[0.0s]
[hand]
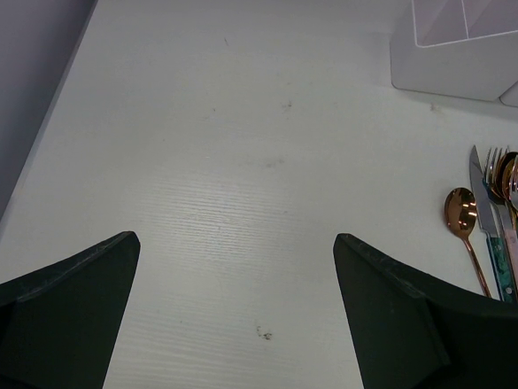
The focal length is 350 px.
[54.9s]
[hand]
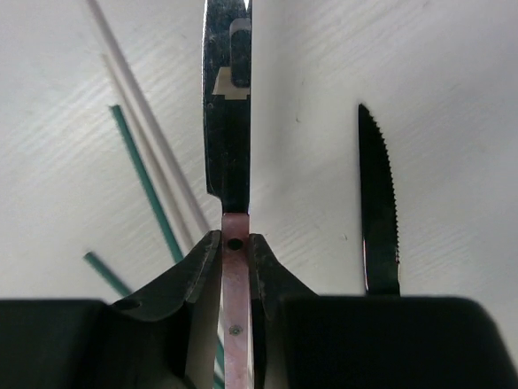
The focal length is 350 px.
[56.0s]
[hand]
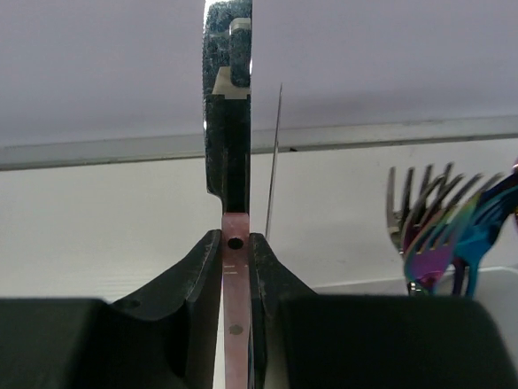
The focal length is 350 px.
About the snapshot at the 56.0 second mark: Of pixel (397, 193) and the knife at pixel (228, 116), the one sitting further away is pixel (397, 193).
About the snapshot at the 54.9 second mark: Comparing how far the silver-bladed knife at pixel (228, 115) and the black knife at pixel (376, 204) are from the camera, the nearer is the silver-bladed knife.
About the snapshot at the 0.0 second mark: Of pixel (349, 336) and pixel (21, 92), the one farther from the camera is pixel (21, 92).
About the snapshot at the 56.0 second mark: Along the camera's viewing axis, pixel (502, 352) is 3.2 centimeters out.
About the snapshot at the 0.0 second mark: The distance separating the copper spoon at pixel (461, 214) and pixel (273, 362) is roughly 24.9 centimeters.
